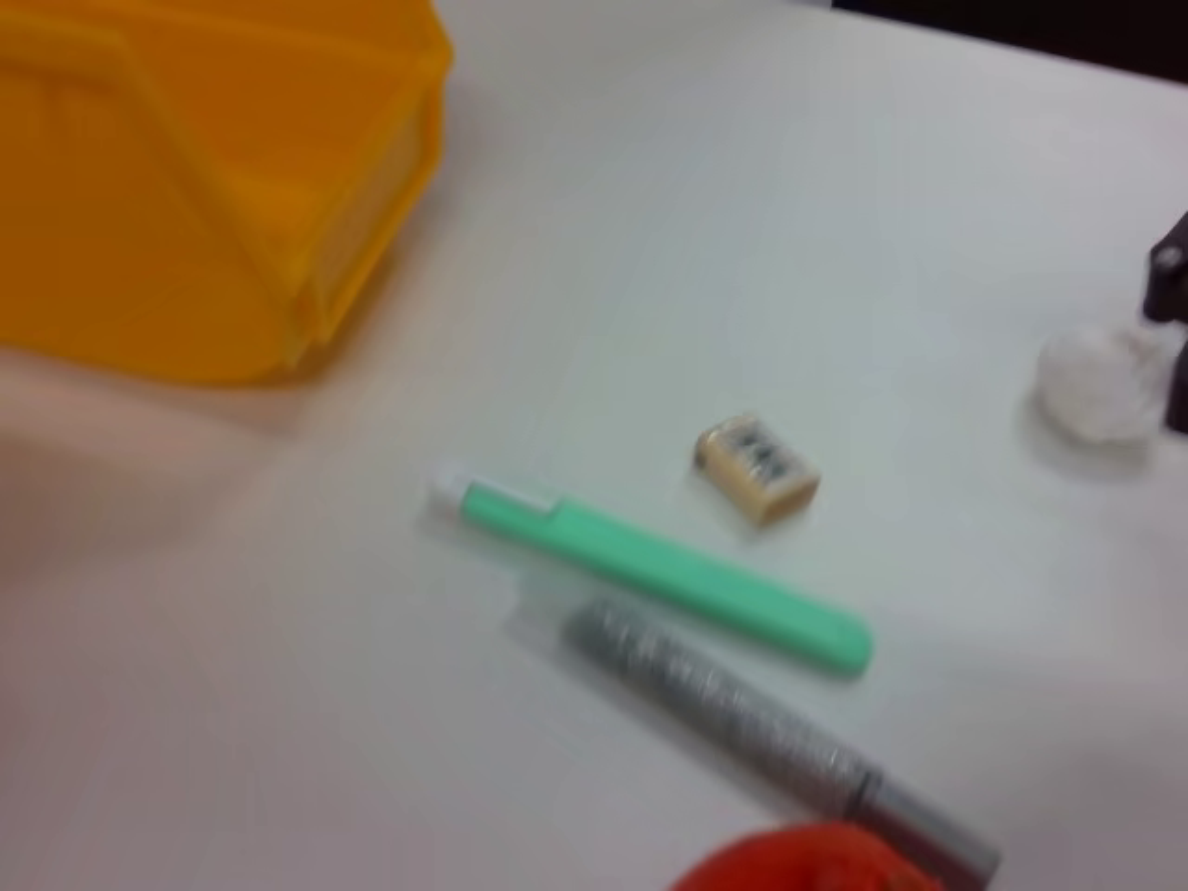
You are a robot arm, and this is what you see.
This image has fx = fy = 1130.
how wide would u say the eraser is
approximately 2.3 centimetres
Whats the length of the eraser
approximately 3.5 centimetres
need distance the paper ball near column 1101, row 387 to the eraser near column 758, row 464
approximately 11.9 centimetres
